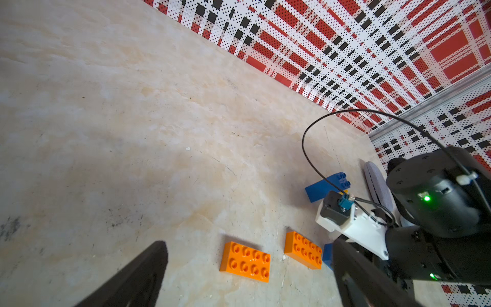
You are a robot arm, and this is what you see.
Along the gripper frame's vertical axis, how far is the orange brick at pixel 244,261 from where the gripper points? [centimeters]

down 12.6 cm

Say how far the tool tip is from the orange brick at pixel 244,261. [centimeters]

14.6 cm

